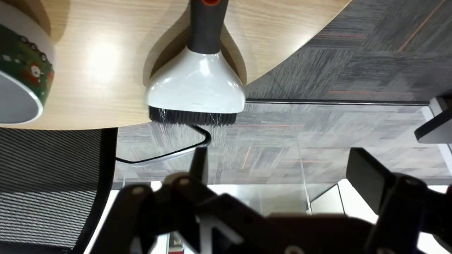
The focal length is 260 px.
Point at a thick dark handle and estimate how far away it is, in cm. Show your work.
Position in the image: (207, 15)
Opposite edges: (190, 25), (222, 27)
Span in the image = sqrt((222 - 190)^2 + (27 - 25)^2) = 32 px
Actual span: about 3.1 cm
Depth = focal length * actual span / span in the image = 260 * 3.1 / 32 = 25.2 cm
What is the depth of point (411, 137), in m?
2.39
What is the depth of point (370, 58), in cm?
143.5
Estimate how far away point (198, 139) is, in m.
2.35
